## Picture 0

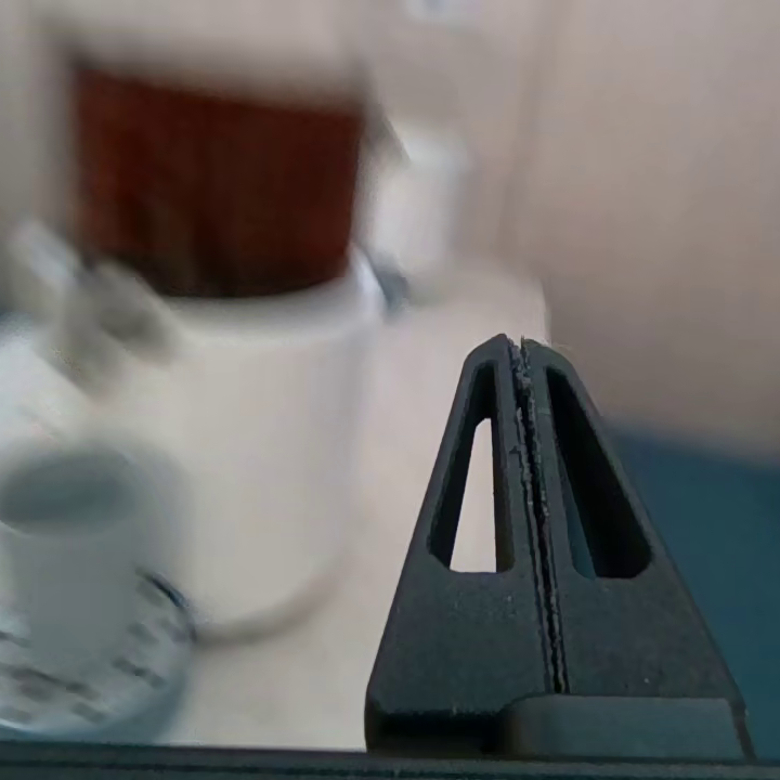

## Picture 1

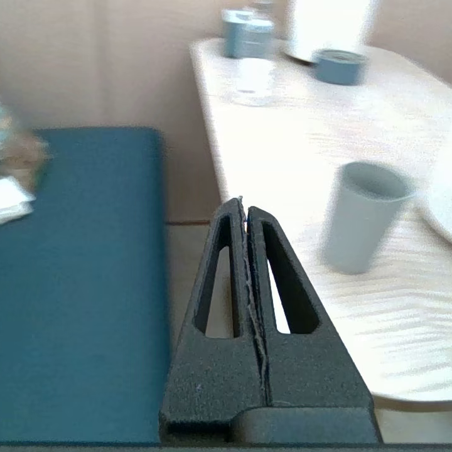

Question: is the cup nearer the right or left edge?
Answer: Right

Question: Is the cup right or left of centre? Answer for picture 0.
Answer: Left

